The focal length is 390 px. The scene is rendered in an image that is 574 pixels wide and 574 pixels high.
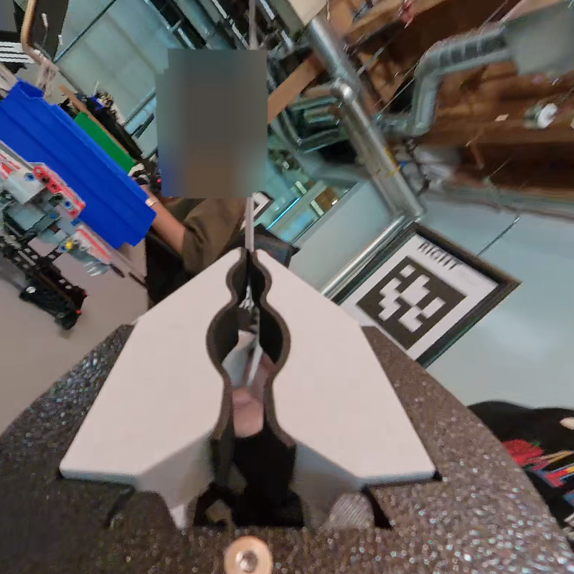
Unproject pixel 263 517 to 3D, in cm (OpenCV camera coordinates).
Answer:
(-1.9, 17.1, 28.5)

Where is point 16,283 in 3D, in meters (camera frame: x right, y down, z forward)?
(-0.241, -0.002, 0.324)

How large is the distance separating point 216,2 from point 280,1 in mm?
2020

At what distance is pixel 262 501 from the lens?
283 mm

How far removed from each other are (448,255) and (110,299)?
63.3cm

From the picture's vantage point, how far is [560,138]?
2965 millimetres

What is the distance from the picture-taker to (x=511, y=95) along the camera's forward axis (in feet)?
11.654

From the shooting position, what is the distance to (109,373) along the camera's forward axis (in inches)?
3.12

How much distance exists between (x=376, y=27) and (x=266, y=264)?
4050 mm

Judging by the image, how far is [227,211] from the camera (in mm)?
1237

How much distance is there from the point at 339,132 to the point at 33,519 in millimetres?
4957

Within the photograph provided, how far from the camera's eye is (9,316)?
0.283 meters

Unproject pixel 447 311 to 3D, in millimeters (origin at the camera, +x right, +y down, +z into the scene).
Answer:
(291, 47, 756)

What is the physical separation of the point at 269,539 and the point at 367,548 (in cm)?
1.3

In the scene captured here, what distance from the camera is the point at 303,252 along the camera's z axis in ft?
14.627

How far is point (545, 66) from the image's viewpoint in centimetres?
214.5

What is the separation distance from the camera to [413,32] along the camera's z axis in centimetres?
380.3
